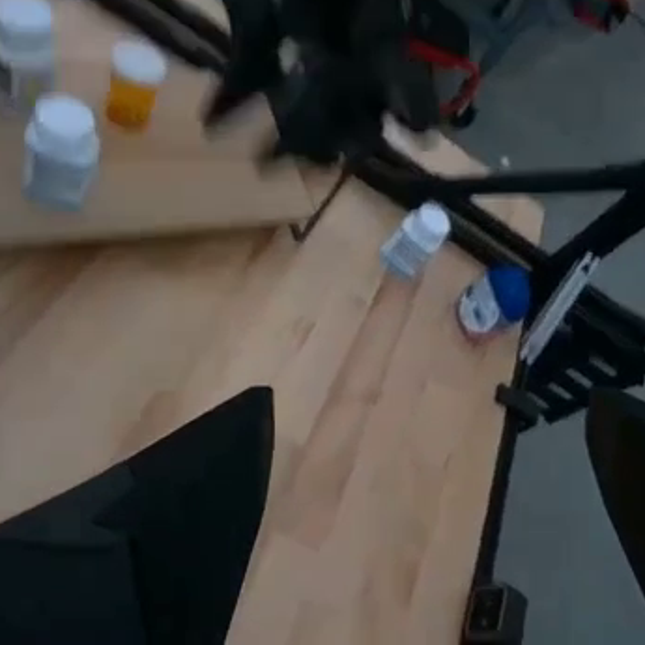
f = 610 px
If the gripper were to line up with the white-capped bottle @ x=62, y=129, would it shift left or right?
left
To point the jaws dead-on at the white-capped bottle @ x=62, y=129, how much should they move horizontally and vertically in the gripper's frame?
left 24.5 cm, up 3.2 cm
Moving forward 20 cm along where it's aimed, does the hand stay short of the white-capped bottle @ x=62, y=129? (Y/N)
Y
